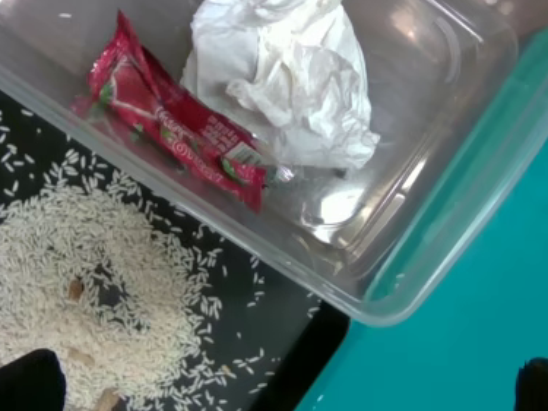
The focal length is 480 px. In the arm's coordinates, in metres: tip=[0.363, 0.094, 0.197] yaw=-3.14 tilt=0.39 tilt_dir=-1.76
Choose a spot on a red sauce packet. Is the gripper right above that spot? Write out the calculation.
Red sauce packet: pixel (133, 85)
Going straight down, the gripper lands at: (271, 274)
Gap right in the image ≈ -0.071 m
Gap up in the image ≈ 0.087 m
Image right, in the arm's axes = (cos(yaw), sin(yaw)) = (cos(-3.14), sin(-3.14)) = (-1.000, -0.002)
Image up, in the arm's axes = (-sin(yaw), cos(yaw)) = (0.002, -1.000)
Move = gap right · image right + gap up · image up = -0.071 · (-1.000, -0.002) + 0.087 · (0.002, -1.000) = (0.071, -0.087) m
Goal = tip + move = (0.363, 0.094) + (0.071, -0.087) = (0.434, 0.007) m
Length of the move = √(0.071² + (-0.087)²) = 0.112 m
Lined up (within 0.02 m)? 0.112 ≥ 0.02, so no
